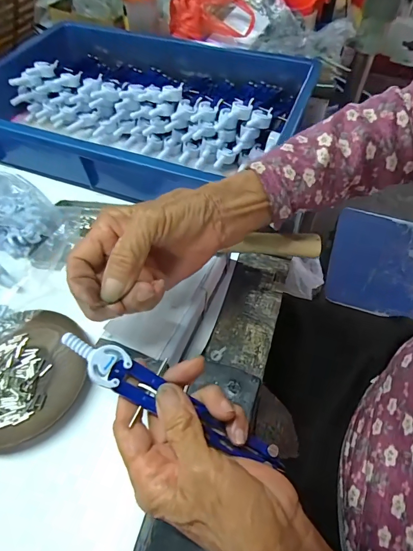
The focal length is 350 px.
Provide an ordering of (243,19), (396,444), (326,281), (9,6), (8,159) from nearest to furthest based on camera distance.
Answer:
(396,444)
(8,159)
(243,19)
(326,281)
(9,6)

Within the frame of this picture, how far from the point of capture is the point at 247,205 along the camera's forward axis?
0.26 meters

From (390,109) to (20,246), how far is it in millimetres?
375

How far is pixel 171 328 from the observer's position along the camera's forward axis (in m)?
0.28

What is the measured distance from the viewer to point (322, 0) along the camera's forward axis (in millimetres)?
762

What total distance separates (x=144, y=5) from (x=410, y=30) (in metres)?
2.22

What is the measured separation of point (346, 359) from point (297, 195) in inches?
14.70

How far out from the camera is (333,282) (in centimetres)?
102.9

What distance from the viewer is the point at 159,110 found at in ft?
1.52

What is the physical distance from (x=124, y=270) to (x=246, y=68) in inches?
17.65

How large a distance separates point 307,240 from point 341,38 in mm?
588

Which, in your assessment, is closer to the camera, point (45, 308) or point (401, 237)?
point (45, 308)

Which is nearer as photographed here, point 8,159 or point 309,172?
point 309,172

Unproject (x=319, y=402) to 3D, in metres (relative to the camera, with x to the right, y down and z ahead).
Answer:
(0.166, 0.185, 0.516)

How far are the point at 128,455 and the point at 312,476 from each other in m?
0.31

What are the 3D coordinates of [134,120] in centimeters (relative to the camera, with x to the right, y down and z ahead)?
(-10.0, -21.6, 48.9)

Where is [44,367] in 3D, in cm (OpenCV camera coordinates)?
(-14.1, 8.0, 30.7)

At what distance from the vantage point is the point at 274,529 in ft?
0.55

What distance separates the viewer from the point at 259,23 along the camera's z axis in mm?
698

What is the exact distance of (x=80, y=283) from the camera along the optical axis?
216mm

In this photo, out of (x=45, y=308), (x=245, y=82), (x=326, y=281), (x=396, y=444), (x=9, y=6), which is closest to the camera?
(x=396, y=444)

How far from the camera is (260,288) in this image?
0.36 metres

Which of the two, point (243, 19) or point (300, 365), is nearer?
point (300, 365)
